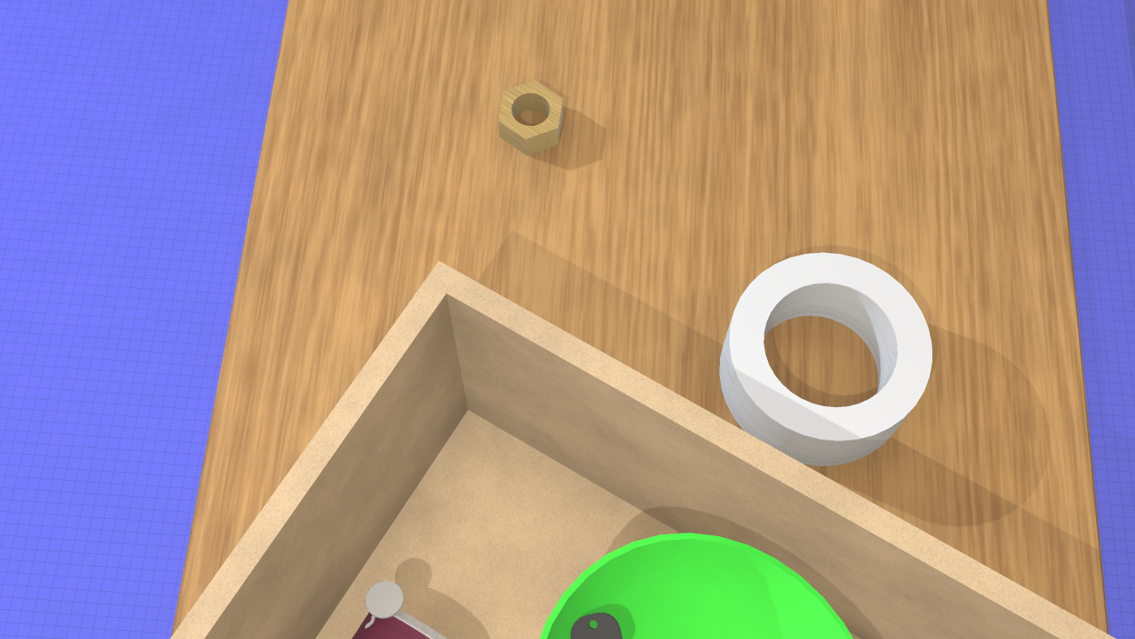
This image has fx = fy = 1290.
how far the spot at pixel x=164, y=197 from the nut at x=525, y=102
(in cm) Just the number.
105.7
how far the spot at pixel x=545, y=417 from the coin at x=384, y=599
(in cm) Just the number.
12.5
how far the spot at pixel x=751, y=417 from the spot at pixel x=326, y=456
(in cm) Just the number.
26.6
how far the spot at pixel x=481, y=375 from the spot at pixel x=671, y=422
(in cm) Just the number.
13.8
What's the distance from my viewpoint to the spot at pixel x=751, y=417 (cm)? Just the number.
73.7
Compute the depth of the spot at pixel x=326, y=456 in camera coordinates. (in cm) Just the number.
57.6
How far is the nut at x=525, y=102 from me, looking through this camera (cm)? Just the number.
83.7
